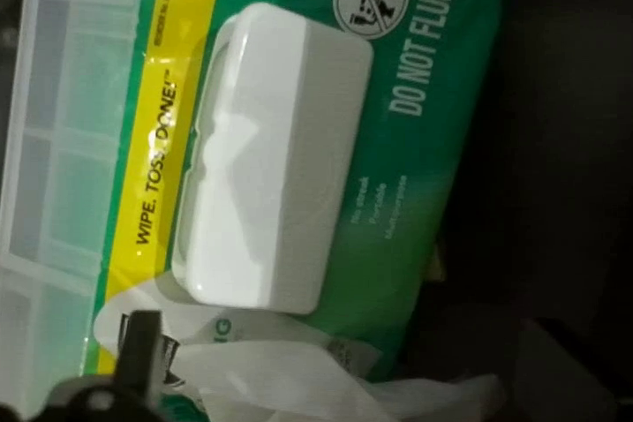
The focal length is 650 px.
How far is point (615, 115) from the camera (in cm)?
37.0
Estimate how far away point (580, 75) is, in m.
0.377
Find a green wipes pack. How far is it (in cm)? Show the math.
Position in the image: (408, 1)
Edges: (122, 134), (450, 184)
Span in pixels = √((450 - 122)² + (184 - 134)²) = 332 px
Physical span ≈ 13.2 cm
Distance = focal length · physical span / span in pixels = 650 · 13.2 / 332 = 25.8 cm
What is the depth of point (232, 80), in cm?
22.6
